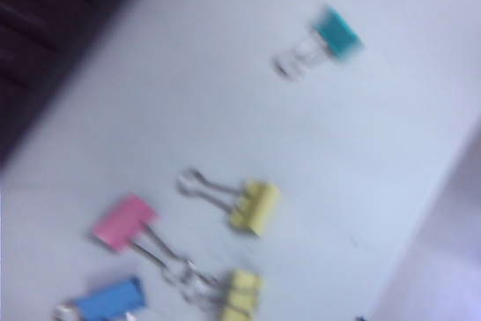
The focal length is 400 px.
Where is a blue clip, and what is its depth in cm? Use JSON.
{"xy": [108, 303], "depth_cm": 18.0}
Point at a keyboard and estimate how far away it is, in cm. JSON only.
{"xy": [55, 3], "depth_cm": 20.9}
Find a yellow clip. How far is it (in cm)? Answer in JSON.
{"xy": [238, 315], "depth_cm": 18.5}
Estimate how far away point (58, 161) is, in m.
0.206
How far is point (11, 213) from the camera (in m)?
0.197
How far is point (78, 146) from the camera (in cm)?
20.9
